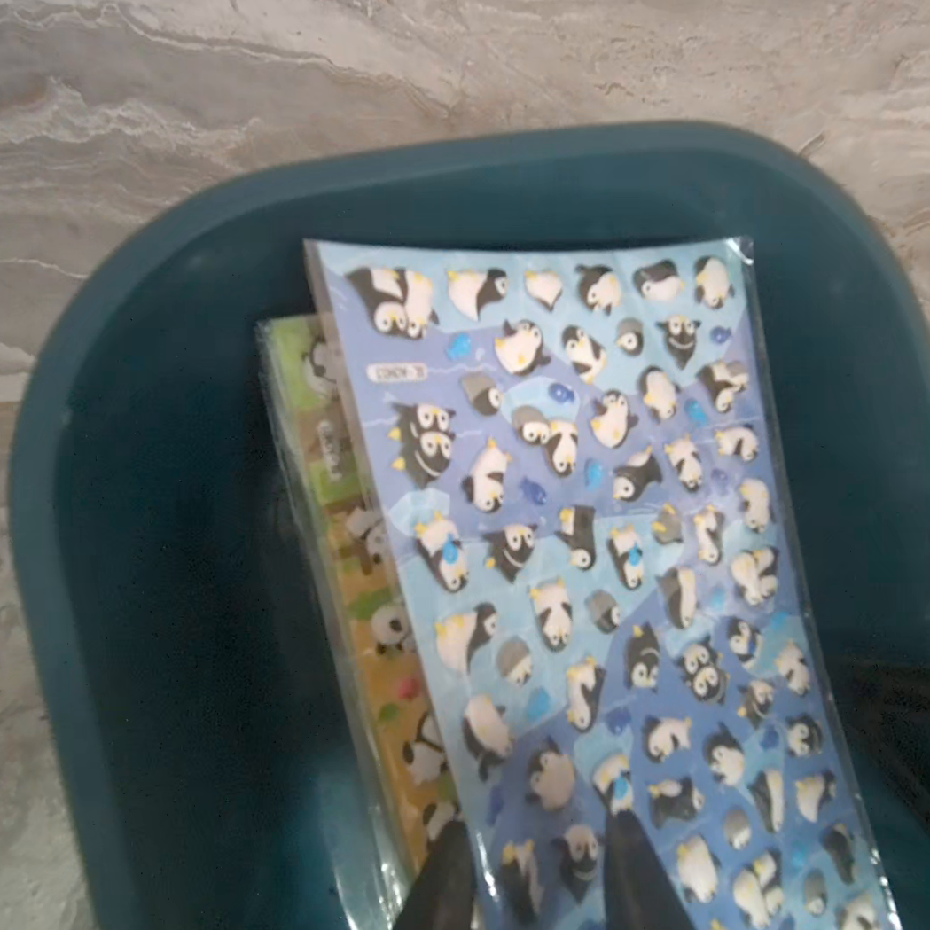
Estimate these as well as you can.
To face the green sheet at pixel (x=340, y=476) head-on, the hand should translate 38 mm left and 41 mm up.
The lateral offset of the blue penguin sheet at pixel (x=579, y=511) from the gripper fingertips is 8 mm right.
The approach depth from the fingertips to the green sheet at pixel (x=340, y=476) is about 41 mm.
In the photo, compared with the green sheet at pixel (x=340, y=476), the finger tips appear lower.
